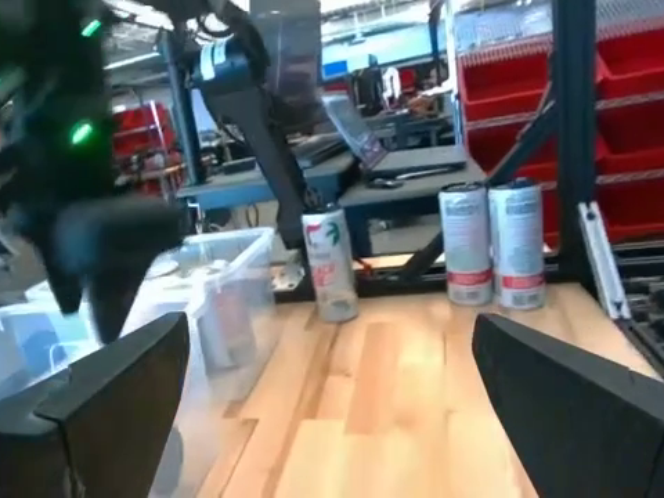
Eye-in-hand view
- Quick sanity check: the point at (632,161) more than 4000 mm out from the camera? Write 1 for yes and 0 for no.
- 0
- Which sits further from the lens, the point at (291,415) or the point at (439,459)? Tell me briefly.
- The point at (291,415) is the more distant one.
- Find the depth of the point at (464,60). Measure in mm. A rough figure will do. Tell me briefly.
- That's 2242 mm.
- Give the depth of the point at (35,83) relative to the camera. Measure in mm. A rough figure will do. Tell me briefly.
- 233 mm.
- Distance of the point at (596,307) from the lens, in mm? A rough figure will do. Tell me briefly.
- Close to 553 mm.
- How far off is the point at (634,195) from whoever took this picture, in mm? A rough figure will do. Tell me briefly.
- Looks like 2153 mm.
